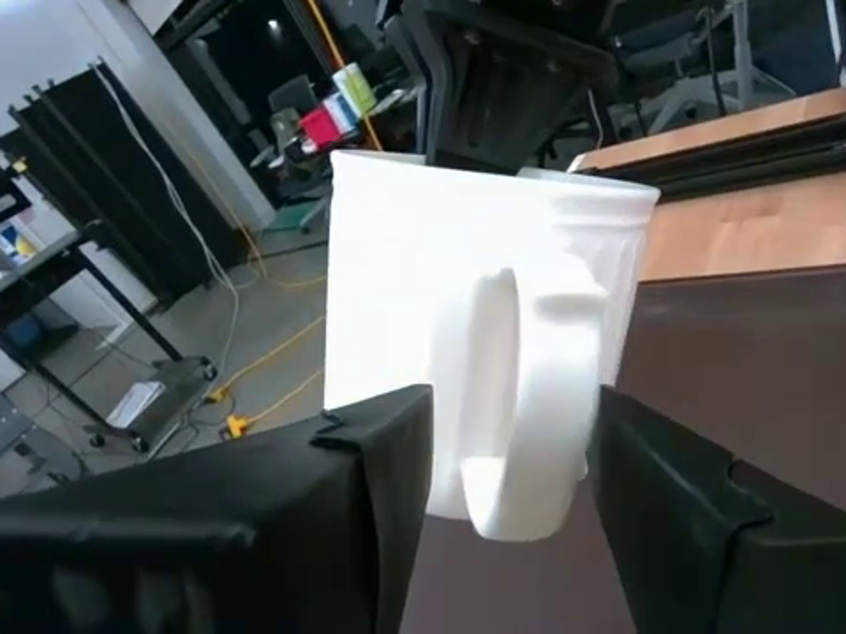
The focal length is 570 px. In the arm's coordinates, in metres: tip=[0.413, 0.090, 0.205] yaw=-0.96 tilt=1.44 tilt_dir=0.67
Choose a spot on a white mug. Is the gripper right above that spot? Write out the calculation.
White mug: at (485, 261)
Where the gripper would land: below the picture
Error right in the picture ≈ 0.007 m
Error up in the picture ≈ 0.031 m
Picture right, in the arm's axes = (cos(yaw), sin(yaw)) = (cos(-0.96), sin(-0.96)) = (0.574, -0.819)
Picture up, in the arm's axes = (-sin(yaw), cos(yaw)) = (0.819, 0.574)
Move = error right × picture right + error up × picture up = 0.007 × (0.574, -0.819) + 0.031 × (0.819, 0.574) = (0.029, 0.012) m
New position = tip + move = (0.413, 0.090) + (0.029, 0.012) = (0.442, 0.102) m
Length of the move = √(0.029² + 0.012²) = 0.031 m
Lined up (within 0.02 m)? 0.031 ≥ 0.02, so no
